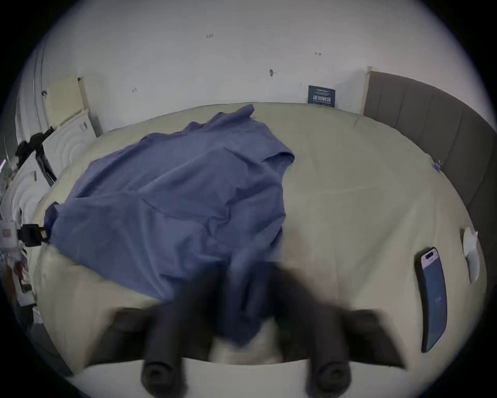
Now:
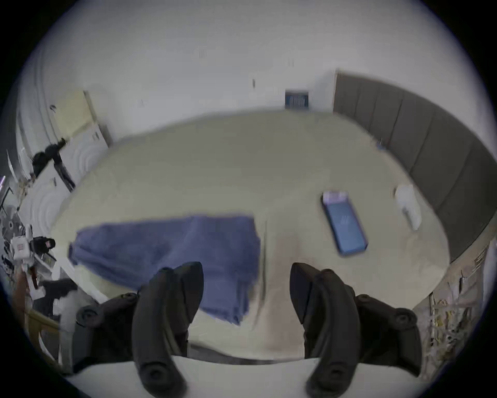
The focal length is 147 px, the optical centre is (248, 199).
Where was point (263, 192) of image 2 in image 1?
[333, 260]
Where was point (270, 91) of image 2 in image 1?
[290, 83]
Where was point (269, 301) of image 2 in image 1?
out of view
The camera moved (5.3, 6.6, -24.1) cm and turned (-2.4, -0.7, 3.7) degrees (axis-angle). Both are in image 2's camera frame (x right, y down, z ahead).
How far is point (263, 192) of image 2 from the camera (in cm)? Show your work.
Same point in image 1: (333, 260)
Lens distortion: too large to triangulate
Estimated depth ~ 36.6 cm
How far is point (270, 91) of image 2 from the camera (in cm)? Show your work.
Same point in image 1: (290, 83)
Lens distortion: too large to triangulate
Estimated depth ~ 87.6 cm
